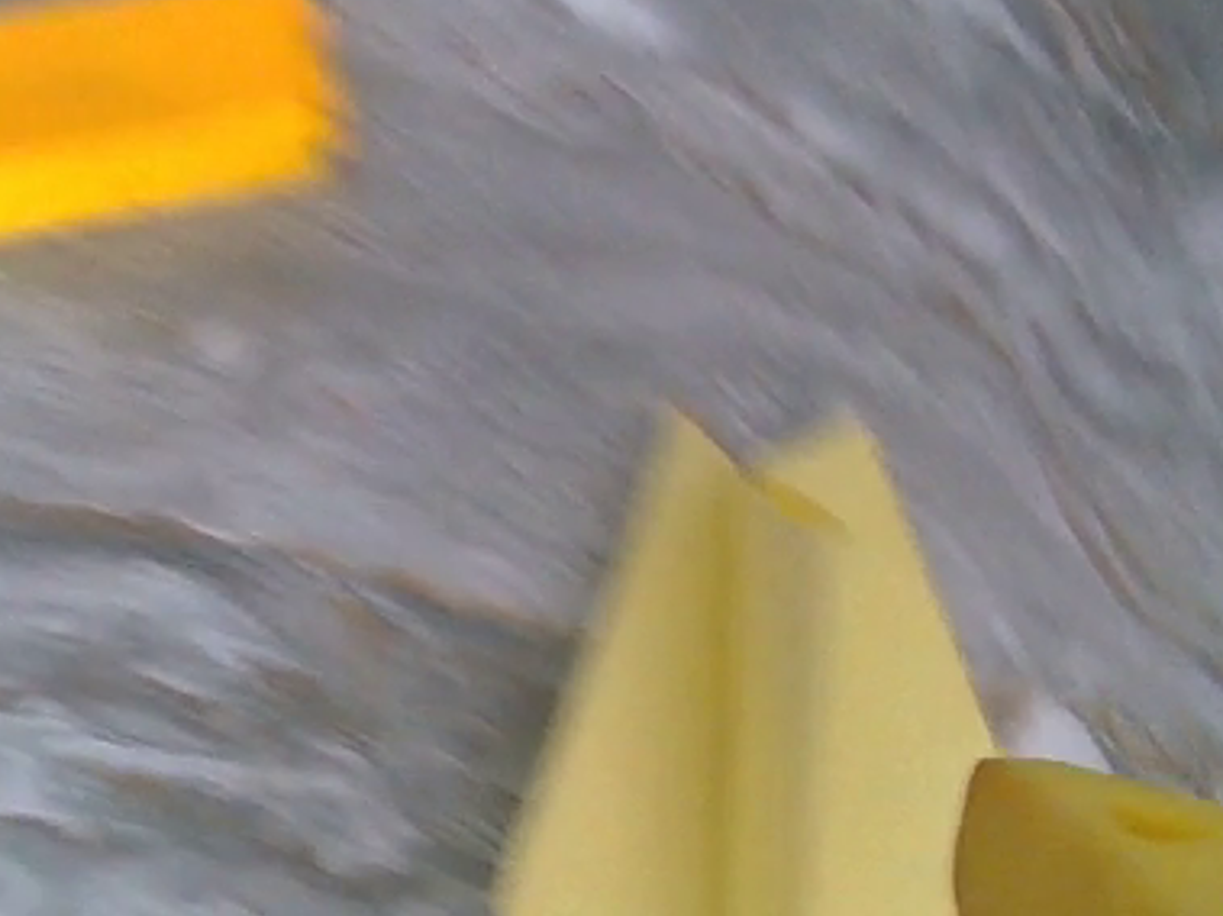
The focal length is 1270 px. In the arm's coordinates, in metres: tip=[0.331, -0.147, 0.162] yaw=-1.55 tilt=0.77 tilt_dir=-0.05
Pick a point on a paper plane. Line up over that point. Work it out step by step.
Paper plane: at (759, 782)
Going straight down, the gripper lands at: (395, 810)
Error right in the image ~ 0.066 m
Error up in the image ~ 0.006 m
Image right, in the arm's axes = (cos(yaw), sin(yaw)) = (cos(-1.55), sin(-1.55)) = (0.021, -1.000)
Image up, in the arm's axes = (-sin(yaw), cos(yaw)) = (1.000, 0.021)
Move = error right * image right + error up * image up = 0.066 * (0.021, -1.000) + 0.006 * (1.000, 0.021) = (0.007, -0.066) m
New position = tip + move = (0.331, -0.147) + (0.007, -0.066) = (0.338, -0.213) m
Length of the move = sqrt(0.007**2 + (-0.066)**2) = 0.066 m
Lined up before moving (within 0.02 m)? 0.066 >= 0.02, so no
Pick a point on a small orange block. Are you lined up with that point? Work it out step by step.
Small orange block: at (104, 98)
Going straight down, the gripper lands at: (395, 810)
Error right in the image ~ -0.057 m
Error up in the image ~ 0.126 m
Image right, in the arm's axes = (cos(yaw), sin(yaw)) = (cos(-1.55), sin(-1.55)) = (0.021, -1.000)
Image up, in the arm's axes = (-sin(yaw), cos(yaw)) = (1.000, 0.021)
Move = error right * image right + error up * image up = -0.057 * (0.021, -1.000) + 0.126 * (1.000, 0.021) = (0.125, 0.060) m
New position = tip + move = (0.331, -0.147) + (0.125, 0.060) = (0.456, -0.087) m
Length of the move = sqrt(0.125**2 + 0.060**2) = 0.139 m
Lined up (within 0.02 m)? 0.139 >= 0.02, so no
